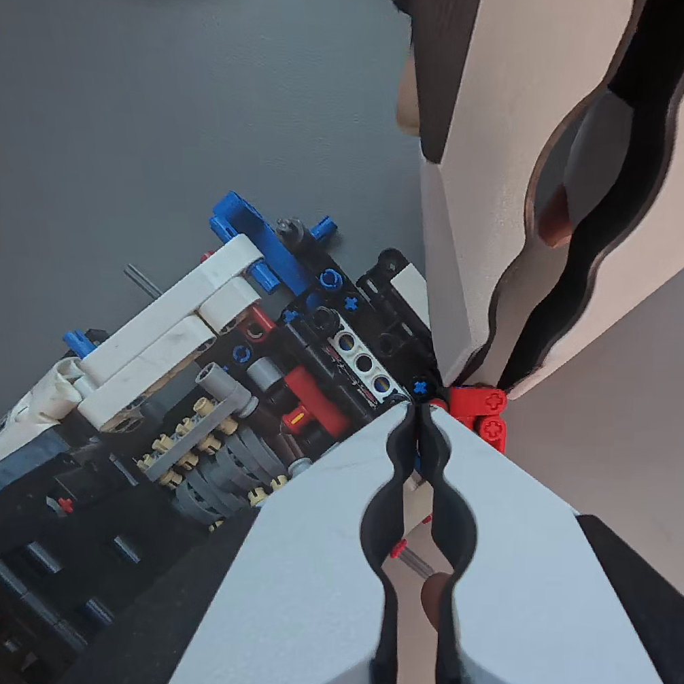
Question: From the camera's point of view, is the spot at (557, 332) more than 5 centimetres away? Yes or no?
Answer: yes

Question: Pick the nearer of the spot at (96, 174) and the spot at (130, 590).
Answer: the spot at (130, 590)

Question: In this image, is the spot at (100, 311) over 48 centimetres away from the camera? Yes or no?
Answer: no

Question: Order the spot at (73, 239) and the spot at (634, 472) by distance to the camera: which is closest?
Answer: the spot at (634, 472)

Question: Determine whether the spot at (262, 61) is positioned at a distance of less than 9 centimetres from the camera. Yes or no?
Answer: no

